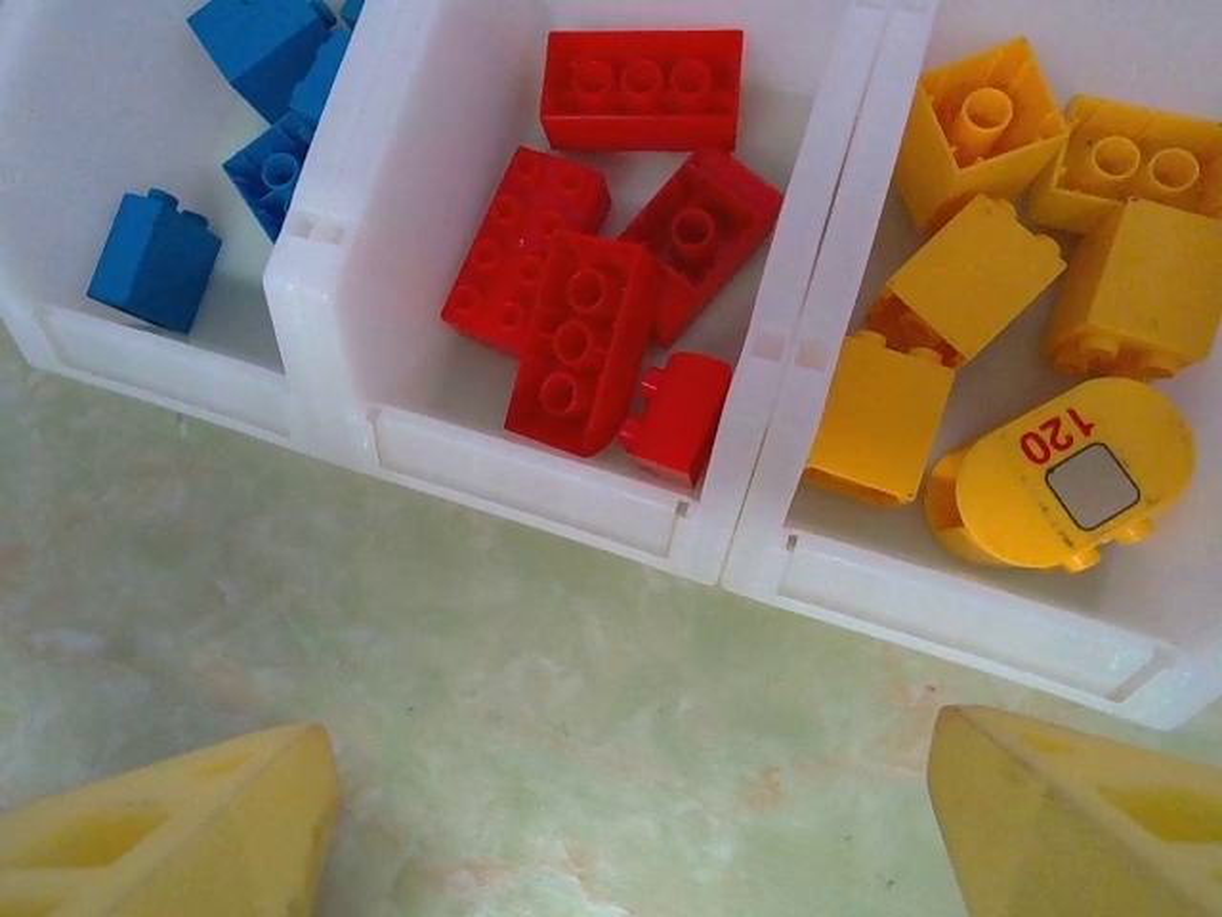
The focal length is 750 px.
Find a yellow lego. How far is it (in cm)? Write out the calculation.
Pixel: (969, 281)
Edge pixels: (924, 245), (1004, 325)
Size in the image = sqrt((1004 - 924)^2 + (325 - 245)^2) = 113 px
True size ≈ 3.1 cm
Distance = focal length * true size / size in the image = 750 * 3.1 / 113 = 20.6 cm
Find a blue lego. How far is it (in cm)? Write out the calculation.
Pixel: (159, 253)
Edge pixels: (137, 316), (176, 209)
Size in the image = sqrt((176 - 137)^2 + (316 - 209)^2) = 114 px
True size ≈ 4.0 cm
Distance = focal length * true size / size in the image = 750 * 4.0 / 114 = 26.3 cm
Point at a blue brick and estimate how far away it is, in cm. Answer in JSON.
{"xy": [264, 170], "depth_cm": 25.4}
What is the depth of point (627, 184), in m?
0.26
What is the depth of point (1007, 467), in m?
0.20
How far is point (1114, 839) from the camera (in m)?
0.06
